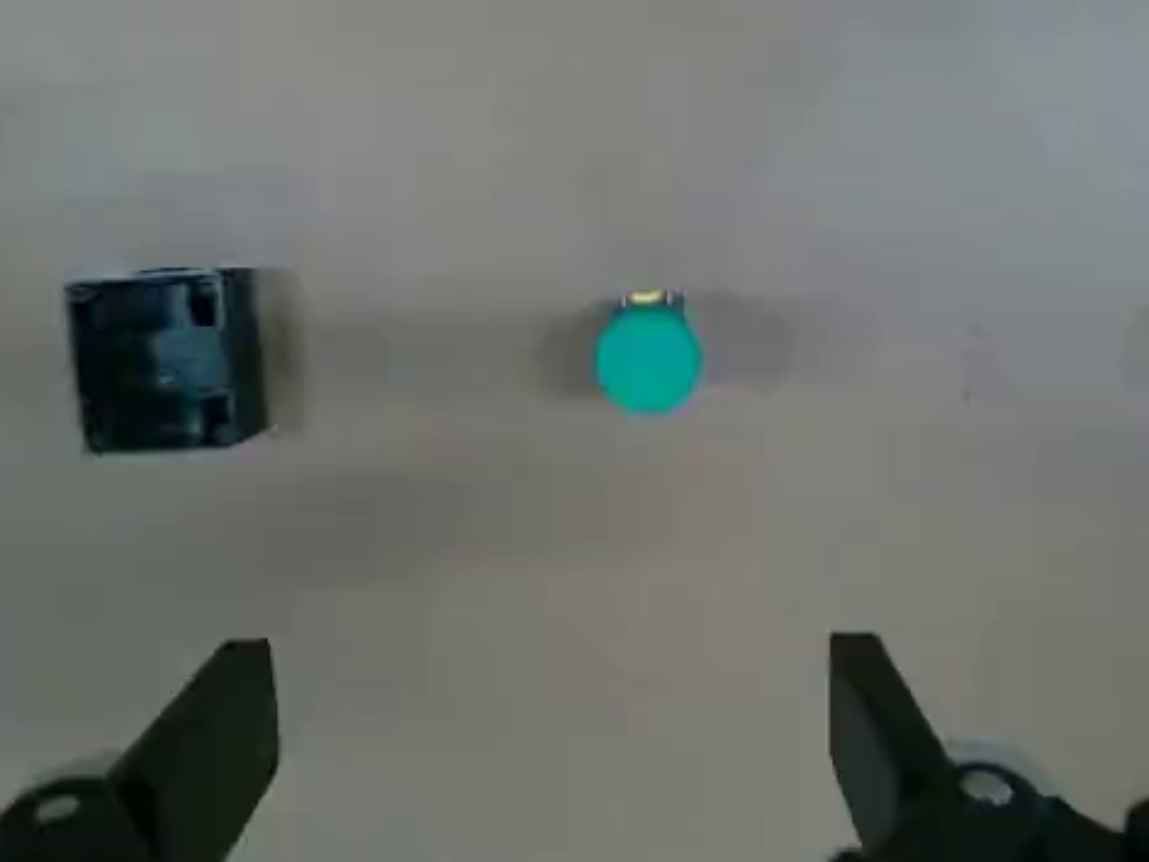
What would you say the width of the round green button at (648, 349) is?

3.8 cm

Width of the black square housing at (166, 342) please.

7.7 cm

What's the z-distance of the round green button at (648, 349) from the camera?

33.9 cm

